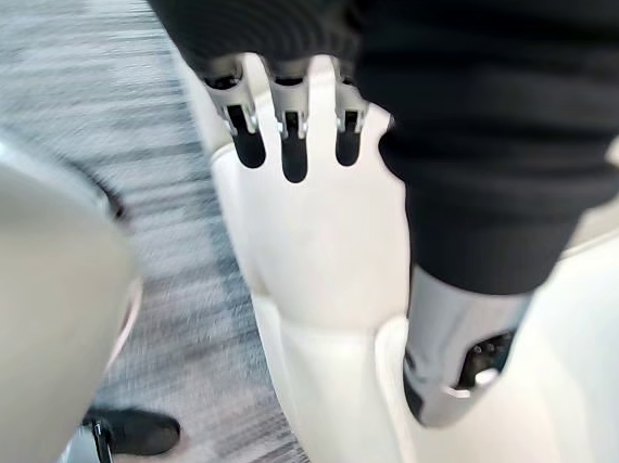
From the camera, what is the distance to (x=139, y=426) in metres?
0.516

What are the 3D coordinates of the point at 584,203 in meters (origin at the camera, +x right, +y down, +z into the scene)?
(0.047, -0.005, 0.054)

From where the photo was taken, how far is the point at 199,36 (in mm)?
73

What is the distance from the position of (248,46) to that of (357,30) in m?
0.025

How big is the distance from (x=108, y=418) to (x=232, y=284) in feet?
0.865

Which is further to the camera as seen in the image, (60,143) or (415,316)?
(60,143)

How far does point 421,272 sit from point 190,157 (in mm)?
605

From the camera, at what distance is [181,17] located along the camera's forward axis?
0.225 ft

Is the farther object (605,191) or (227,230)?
(227,230)

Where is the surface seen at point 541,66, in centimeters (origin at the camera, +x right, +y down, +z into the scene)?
(3.2, -2.3, 4.5)

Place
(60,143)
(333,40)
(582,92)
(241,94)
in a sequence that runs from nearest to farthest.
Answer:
(582,92), (333,40), (241,94), (60,143)

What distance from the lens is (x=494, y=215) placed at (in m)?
0.054

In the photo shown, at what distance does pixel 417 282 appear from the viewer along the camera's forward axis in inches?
2.79

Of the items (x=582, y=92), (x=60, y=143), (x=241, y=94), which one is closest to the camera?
(x=582, y=92)

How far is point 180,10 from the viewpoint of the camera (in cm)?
6.7

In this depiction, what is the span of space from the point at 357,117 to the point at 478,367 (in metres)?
0.112

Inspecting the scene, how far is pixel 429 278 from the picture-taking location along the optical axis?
0.218 ft

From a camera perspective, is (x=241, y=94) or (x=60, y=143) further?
(x=60, y=143)

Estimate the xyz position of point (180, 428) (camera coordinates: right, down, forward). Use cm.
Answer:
(-21.3, 32.7, 55.7)

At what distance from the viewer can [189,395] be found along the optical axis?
56.4 centimetres

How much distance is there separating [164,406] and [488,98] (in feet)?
2.111

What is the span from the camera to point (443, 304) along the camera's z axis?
0.215 ft

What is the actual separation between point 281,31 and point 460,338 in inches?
2.86
